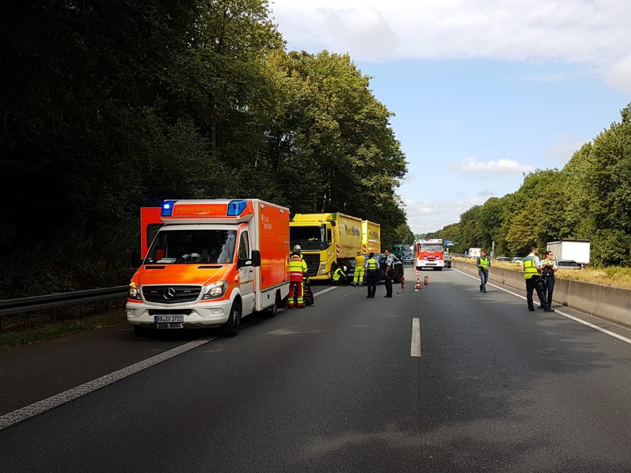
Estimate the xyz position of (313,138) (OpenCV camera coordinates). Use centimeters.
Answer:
(-12, -695, 4271)

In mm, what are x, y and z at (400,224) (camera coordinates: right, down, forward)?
(10053, -1411, 70915)

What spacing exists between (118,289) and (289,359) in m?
7.84

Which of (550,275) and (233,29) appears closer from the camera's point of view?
(550,275)

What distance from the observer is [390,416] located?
5.62 meters

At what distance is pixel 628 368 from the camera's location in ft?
25.7

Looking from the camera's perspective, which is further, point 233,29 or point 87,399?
point 233,29

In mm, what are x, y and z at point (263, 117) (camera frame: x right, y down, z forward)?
(-2935, -6804, 34542)

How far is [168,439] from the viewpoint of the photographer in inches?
197

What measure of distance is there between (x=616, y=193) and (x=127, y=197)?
42635 mm

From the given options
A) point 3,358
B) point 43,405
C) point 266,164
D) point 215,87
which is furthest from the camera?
point 266,164

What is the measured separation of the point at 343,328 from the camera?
12.1 meters

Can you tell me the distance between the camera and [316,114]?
42.8m

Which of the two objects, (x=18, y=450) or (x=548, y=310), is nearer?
(x=18, y=450)

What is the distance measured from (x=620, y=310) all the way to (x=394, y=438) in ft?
32.9

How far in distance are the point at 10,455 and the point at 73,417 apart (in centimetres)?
104

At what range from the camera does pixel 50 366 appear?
8.40 metres

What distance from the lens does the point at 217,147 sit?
33962 mm

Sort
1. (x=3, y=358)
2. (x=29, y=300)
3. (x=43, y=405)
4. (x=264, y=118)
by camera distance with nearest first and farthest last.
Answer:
(x=43, y=405) < (x=3, y=358) < (x=29, y=300) < (x=264, y=118)

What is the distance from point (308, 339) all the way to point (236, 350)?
60.4 inches

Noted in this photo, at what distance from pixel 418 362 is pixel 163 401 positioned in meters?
3.66

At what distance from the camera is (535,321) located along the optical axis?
44.4 feet

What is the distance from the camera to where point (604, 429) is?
5130 millimetres
